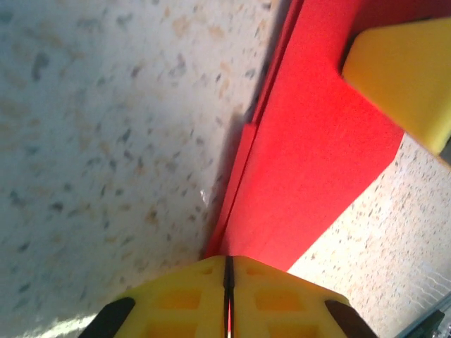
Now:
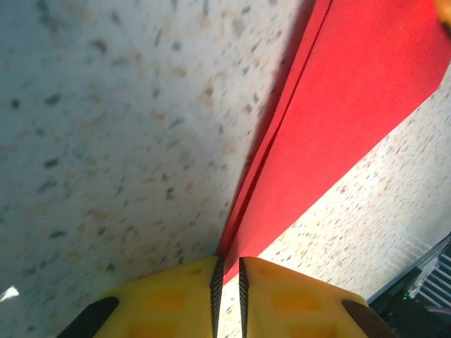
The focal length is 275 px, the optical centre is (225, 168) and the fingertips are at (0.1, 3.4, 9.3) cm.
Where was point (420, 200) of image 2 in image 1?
[436, 234]
